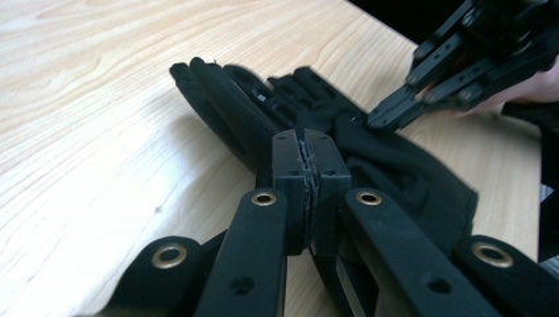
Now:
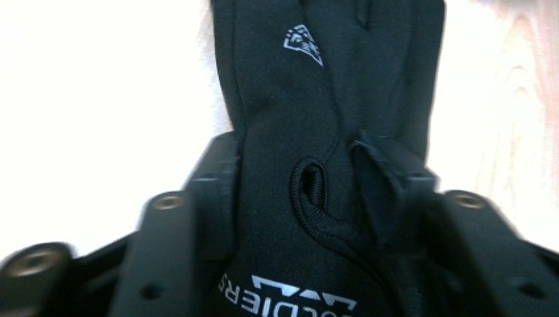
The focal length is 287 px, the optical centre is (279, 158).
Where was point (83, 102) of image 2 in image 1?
[117, 122]
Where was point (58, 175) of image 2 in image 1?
[85, 156]
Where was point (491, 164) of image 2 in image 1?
hidden
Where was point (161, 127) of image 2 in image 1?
[155, 150]
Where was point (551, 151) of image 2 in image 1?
hidden
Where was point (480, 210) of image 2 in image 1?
on the gripper
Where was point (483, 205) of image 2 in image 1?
on the gripper
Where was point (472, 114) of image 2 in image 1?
hidden
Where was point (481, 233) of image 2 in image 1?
on the gripper
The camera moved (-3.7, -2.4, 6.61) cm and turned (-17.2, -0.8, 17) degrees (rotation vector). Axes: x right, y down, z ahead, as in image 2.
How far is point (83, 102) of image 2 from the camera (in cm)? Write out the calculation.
Match in image 1: (117, 122)
Lens distortion: small
With the camera's turn undone = (117, 122) rotated by (17.2, 0.8, -17) degrees = (96, 84)
Disparity in y = 84 − 102 = -18 px
Pixels from centre = 84 − 158 = -74 px
Depth = (focal length × move down − pixels from centre × move ahead) / disparity = (287 × (-2.4) − (-74) × 6.61) / (-18) = (-688.8 − (-489.14)) / (-18) = -199.66 / (-18) = 11.1 cm
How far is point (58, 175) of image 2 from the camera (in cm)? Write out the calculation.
Match in image 1: (85, 156)
Lens distortion: small
With the camera's turn undone = (85, 156) rotated by (17.2, 0.8, -17) degrees = (83, 127)
Disparity in y = 127 − 175 = -48 px
Pixels from centre = 127 − 158 = -31 px
Depth = (focal length × move down − pixels from centre × move ahead) / disparity = (287 × (-2.4) − (-31) × 6.61) / (-48) = (-688.8 − (-204.91)) / (-48) = -483.89 / (-48) = 10.1 cm
